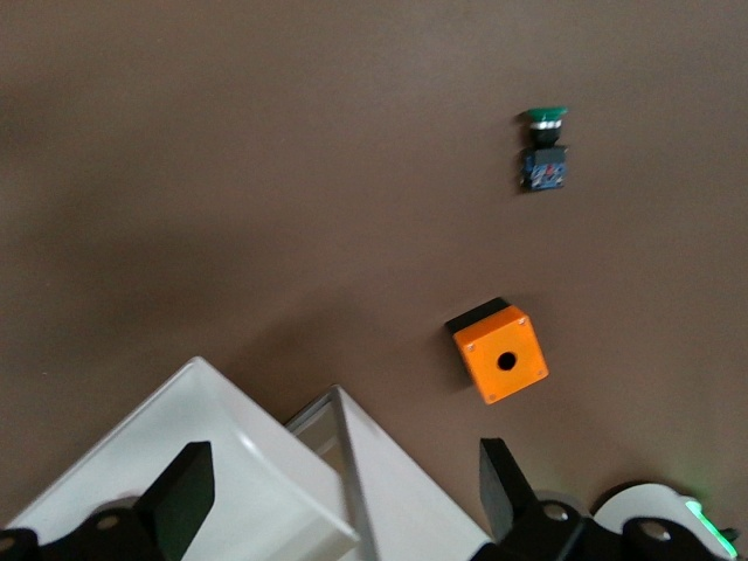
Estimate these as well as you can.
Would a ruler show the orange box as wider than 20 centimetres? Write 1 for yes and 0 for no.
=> 0
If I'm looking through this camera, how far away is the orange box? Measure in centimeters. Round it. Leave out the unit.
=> 46
